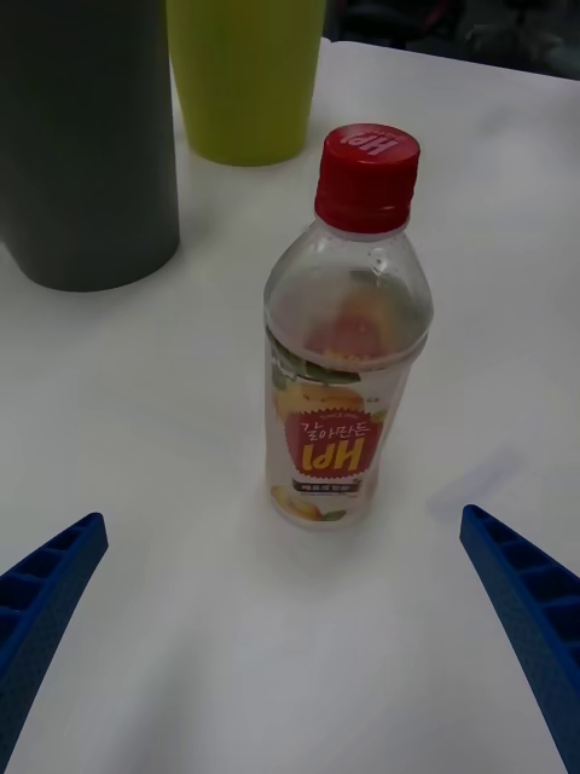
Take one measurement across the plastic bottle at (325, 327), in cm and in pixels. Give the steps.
Real span: about 6.1 cm
Opposite edges: (266, 327), (428, 327)
Apparent span = 428 - 266 = 162 px
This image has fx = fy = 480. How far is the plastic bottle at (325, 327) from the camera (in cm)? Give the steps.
Distance = focal length * real span / apparent span = 480 * 6.1 / 162 = 18.1 cm
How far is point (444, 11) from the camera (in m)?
2.968
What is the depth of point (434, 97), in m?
0.755
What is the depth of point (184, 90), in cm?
53.7
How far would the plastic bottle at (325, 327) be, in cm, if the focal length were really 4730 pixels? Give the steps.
Distance = focal length * real span / apparent span = 4730 * 6.1 / 162 = 178.1 cm
